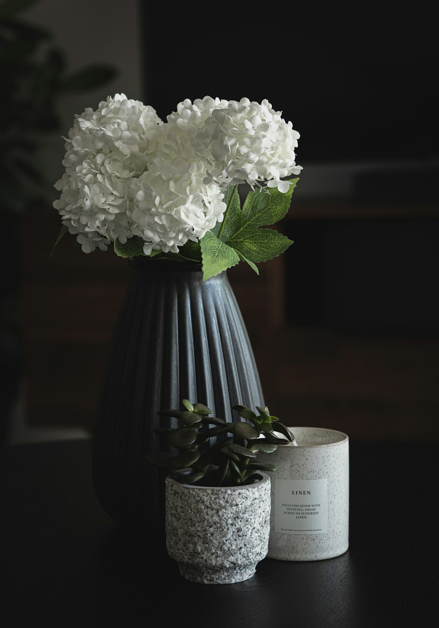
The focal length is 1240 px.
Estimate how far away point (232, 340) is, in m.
0.962
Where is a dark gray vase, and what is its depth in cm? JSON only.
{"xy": [162, 375], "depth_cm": 94.4}
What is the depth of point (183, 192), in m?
0.896
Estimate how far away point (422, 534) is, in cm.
97.9
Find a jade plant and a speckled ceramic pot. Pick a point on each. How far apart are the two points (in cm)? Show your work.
Jade plant: pixel (224, 445), depth ≈ 88.9 cm
Speckled ceramic pot: pixel (310, 496), depth ≈ 90.9 cm
Difference in the image plane ≈ 7.4 cm
Depth difference = 90.9 - 88.9 = 2.0 cm
Distance = √(difference in the image plane² + depth difference²) = √(7.4² + 2.0²) = 7.7 cm
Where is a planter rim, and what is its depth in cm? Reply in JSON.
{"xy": [221, 487], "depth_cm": 87.0}
